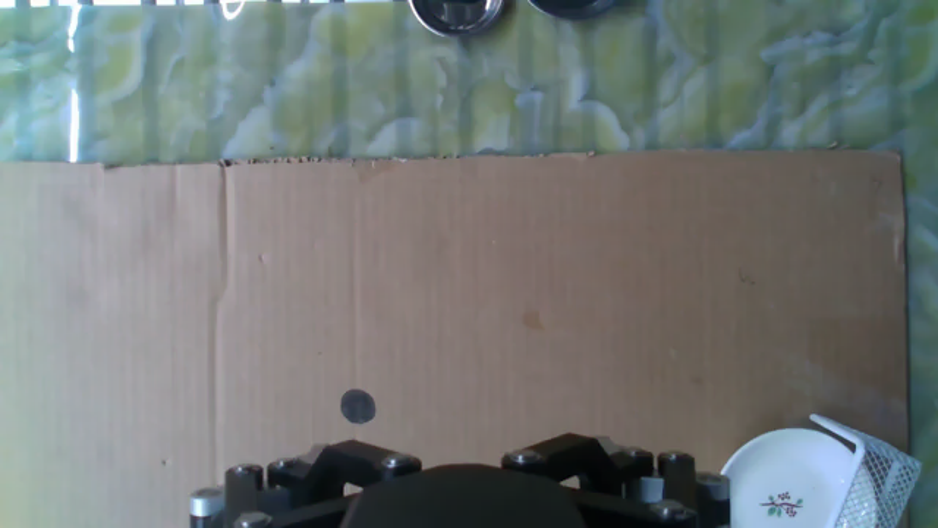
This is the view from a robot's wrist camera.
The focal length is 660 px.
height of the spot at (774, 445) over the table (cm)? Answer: around 1.9 cm
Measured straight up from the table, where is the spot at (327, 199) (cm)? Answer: around 0.0 cm
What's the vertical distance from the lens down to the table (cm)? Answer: around 41.6 cm
